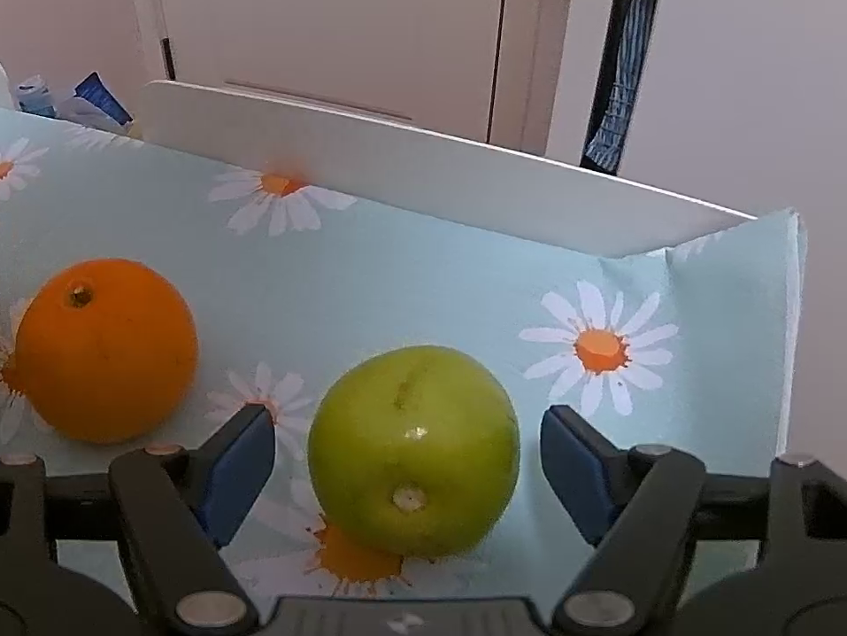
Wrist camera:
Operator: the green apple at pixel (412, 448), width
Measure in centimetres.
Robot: 4.9
